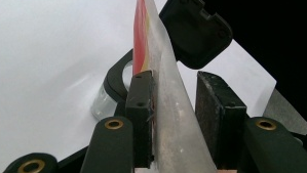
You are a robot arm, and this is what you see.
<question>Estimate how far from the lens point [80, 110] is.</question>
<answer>27.5 cm</answer>
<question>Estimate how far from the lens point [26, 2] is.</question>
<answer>31.2 cm</answer>
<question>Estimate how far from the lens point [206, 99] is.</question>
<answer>9.3 cm</answer>
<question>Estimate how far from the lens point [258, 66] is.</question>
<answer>47.7 cm</answer>
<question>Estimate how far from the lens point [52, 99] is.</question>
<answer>26.6 cm</answer>
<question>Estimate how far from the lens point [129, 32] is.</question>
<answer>36.9 cm</answer>
